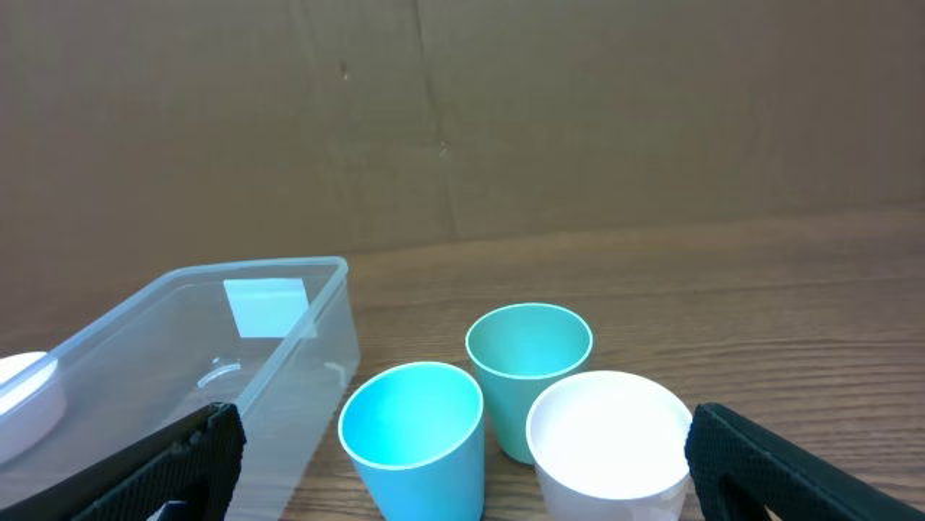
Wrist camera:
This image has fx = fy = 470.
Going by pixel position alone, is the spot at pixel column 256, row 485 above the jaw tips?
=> No
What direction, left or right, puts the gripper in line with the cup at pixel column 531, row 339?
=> Right
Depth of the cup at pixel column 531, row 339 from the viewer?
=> ~32.9 centimeters
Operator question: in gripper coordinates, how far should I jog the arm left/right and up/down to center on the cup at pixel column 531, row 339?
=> Right by 5.0 centimeters and down by 11.7 centimeters
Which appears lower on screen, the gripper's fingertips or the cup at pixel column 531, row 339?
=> The gripper's fingertips
